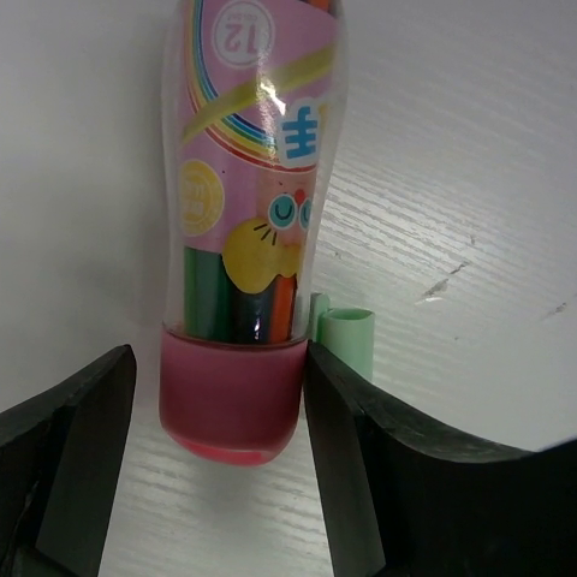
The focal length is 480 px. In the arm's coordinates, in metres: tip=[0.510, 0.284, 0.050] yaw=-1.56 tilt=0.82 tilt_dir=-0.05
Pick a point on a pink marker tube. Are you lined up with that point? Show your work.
Pink marker tube: at (254, 71)
Going straight down, the gripper lands at: (217, 353)
Gap right in the image ≈ 0.009 m
Gap up in the image ≈ 0.071 m
Image right, in the arm's axes = (cos(yaw), sin(yaw)) = (cos(-1.56), sin(-1.56)) = (0.011, -1.000)
Image up, in the arm's axes = (-sin(yaw), cos(yaw)) = (1.000, 0.011)
Move = gap right × image right + gap up × image up = 0.009 × (0.011, -1.000) + 0.071 × (1.000, 0.011) = (0.071, -0.008) m
New position = tip + move = (0.510, 0.284) + (0.071, -0.008) = (0.581, 0.276) m
Length of the move = √(0.071² + (-0.008)²) = 0.071 m
Lined up (within 0.02 m)? 0.071 ≥ 0.02, so no
